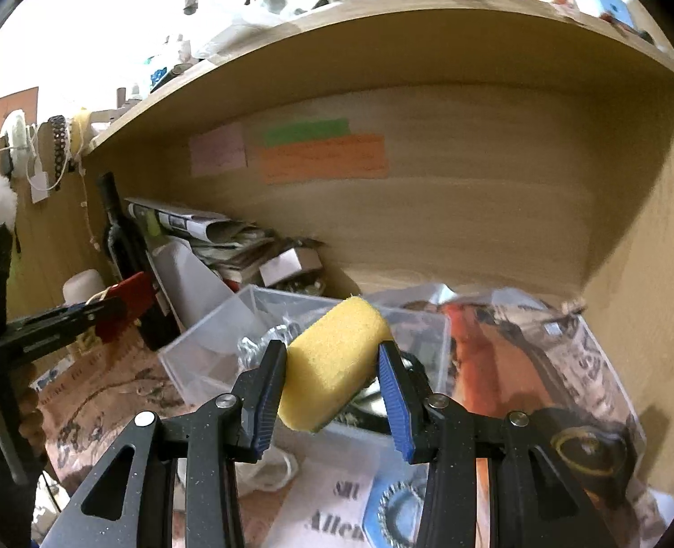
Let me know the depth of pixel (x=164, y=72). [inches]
8 in
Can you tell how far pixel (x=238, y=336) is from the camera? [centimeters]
33 cm
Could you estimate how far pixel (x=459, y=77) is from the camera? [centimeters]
24 cm
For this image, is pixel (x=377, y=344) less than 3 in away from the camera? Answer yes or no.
no
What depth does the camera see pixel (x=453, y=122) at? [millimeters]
298 mm
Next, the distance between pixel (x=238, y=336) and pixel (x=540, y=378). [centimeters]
38 cm
